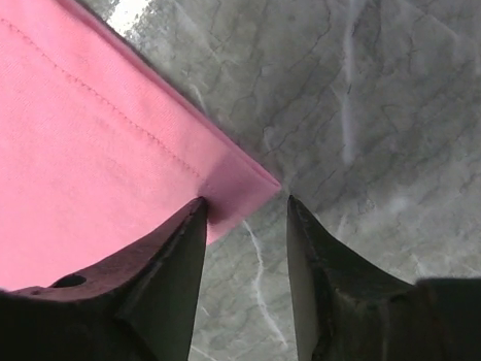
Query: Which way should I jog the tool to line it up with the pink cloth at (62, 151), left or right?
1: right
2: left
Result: 2
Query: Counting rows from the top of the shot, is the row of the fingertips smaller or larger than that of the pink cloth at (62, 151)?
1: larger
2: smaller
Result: 1
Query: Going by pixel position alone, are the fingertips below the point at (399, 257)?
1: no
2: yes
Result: 1
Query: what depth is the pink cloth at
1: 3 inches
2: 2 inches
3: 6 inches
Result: 3
